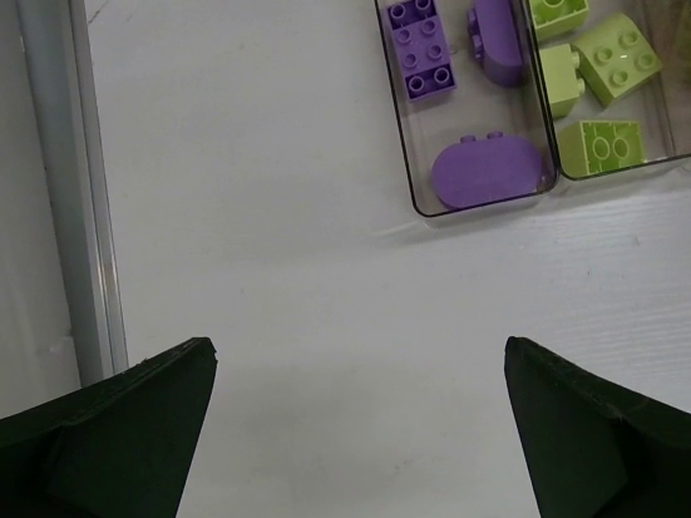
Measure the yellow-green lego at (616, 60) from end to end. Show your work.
True size ≈ 4.3 cm
Endpoints: (596, 28), (635, 89)
Size in pixels = √((635 - 596)² + (89 - 28)²) = 72 px
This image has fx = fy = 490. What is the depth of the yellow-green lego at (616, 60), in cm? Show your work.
Depth = focal length · true size / size in pixels = 490 · 4.3 / 72 = 29.3 cm
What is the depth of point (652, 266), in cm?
30.0
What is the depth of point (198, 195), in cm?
35.9
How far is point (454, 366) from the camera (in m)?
0.33
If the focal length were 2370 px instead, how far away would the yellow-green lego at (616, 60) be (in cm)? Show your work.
Depth = focal length · true size / size in pixels = 2370 · 4.3 / 72 = 141.5 cm
